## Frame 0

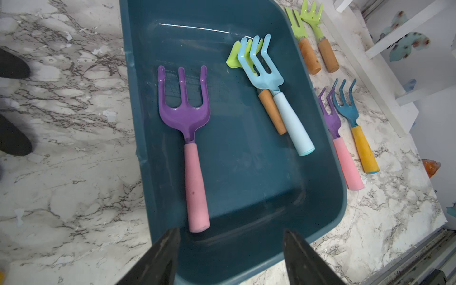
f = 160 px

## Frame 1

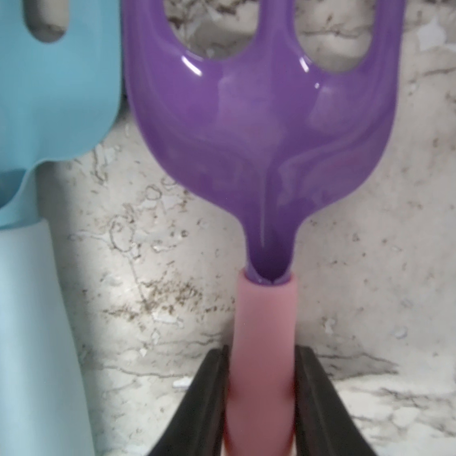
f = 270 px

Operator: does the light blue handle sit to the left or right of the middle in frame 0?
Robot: right
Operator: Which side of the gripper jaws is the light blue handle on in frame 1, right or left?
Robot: left
